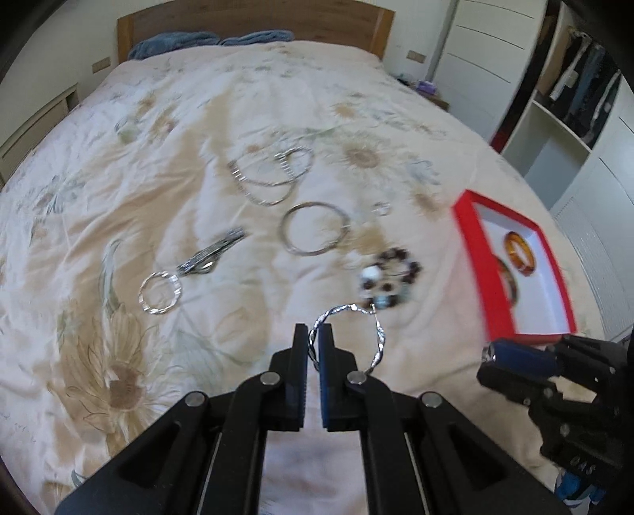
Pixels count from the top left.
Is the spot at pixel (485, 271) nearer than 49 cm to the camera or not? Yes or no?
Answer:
Yes
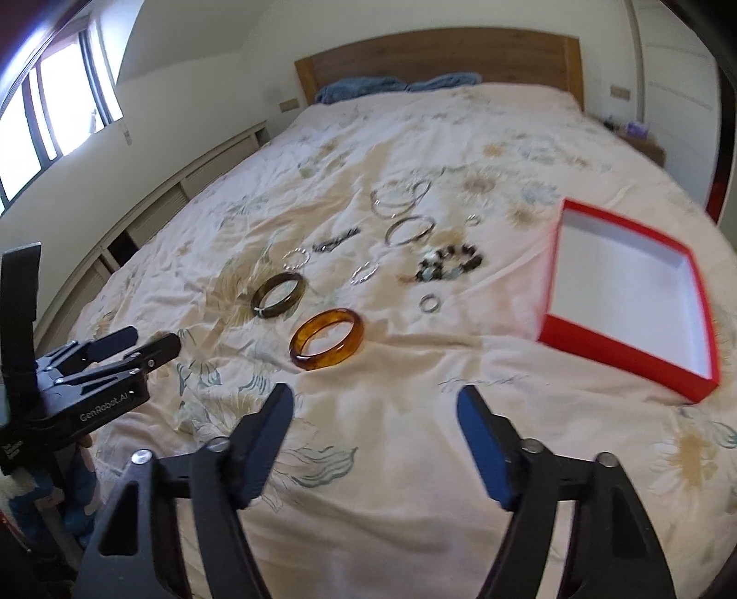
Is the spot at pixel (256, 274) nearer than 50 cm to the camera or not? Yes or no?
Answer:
Yes
